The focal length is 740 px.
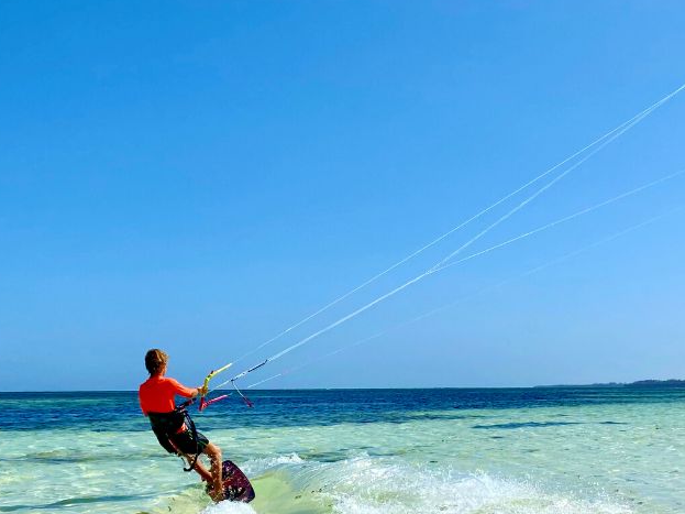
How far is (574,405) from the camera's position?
6240cm

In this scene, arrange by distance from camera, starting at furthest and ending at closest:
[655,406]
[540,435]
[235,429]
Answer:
[655,406] > [235,429] > [540,435]

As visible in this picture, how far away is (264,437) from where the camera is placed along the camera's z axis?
27.3 m

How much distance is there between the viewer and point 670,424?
31288mm

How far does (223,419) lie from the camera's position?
4169 cm

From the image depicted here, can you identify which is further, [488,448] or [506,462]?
[488,448]

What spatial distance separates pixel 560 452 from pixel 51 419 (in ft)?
116

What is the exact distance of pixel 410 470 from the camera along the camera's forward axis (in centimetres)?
1574

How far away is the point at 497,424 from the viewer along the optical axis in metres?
35.2

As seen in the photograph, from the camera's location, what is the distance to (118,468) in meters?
17.8

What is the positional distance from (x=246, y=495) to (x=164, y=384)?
2514 mm

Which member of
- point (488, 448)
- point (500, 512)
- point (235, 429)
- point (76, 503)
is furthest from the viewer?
point (235, 429)

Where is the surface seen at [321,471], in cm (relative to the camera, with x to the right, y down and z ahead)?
(-40, 450, 1550)

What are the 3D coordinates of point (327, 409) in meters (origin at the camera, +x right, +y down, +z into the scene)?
(-1.10, 12.22, 58.94)

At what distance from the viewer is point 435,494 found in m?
12.4

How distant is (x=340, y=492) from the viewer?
12850 millimetres

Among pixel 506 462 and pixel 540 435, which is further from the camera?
pixel 540 435

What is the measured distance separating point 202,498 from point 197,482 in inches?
65.8

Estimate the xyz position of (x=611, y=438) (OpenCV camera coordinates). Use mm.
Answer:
(8961, 6066, 23718)

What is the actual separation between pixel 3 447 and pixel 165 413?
16.1 meters

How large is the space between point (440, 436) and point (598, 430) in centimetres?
640

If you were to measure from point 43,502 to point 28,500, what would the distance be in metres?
0.48

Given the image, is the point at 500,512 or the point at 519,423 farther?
the point at 519,423
